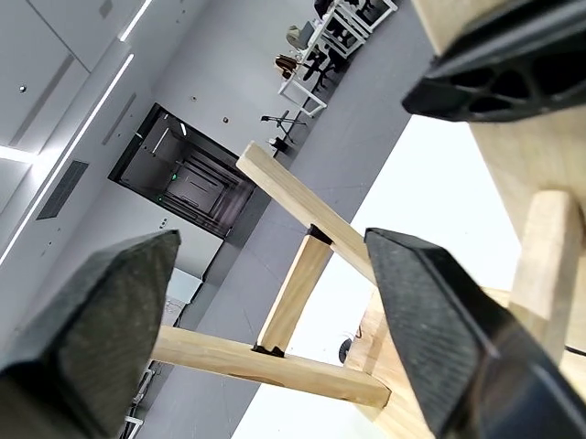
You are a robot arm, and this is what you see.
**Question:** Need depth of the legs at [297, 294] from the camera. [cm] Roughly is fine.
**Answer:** In camera coordinates, the legs at [297, 294] has a depth of 24 cm.

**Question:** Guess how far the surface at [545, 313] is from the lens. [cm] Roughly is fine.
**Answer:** Looking through the camera, the surface at [545, 313] is about 8 cm away.

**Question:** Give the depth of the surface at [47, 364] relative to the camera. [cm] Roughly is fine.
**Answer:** The surface at [47, 364] lies at roughly 5 cm from the camera.

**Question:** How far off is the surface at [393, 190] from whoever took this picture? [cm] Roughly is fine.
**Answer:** The distance between the lens and the surface at [393, 190] is 47 cm.

